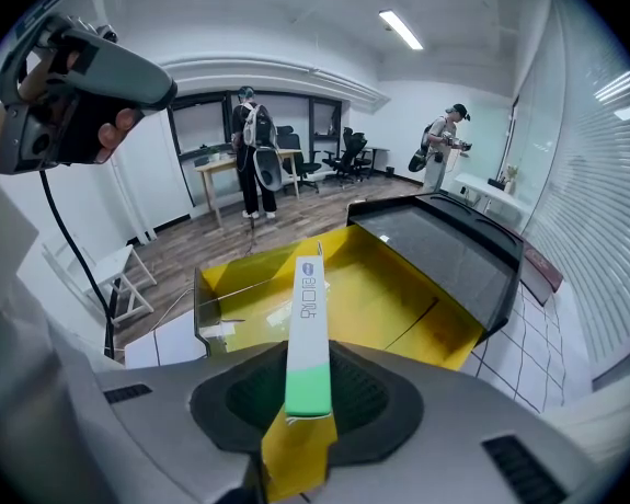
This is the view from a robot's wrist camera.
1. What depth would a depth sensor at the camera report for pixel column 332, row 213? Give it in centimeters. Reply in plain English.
218.2 centimeters, roughly.
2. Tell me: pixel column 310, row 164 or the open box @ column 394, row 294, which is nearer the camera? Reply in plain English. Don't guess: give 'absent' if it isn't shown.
The open box @ column 394, row 294 is in front.
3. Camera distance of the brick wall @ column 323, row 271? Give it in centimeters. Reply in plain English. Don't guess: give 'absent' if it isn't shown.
absent
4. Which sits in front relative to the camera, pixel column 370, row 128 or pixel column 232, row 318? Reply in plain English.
Pixel column 232, row 318.
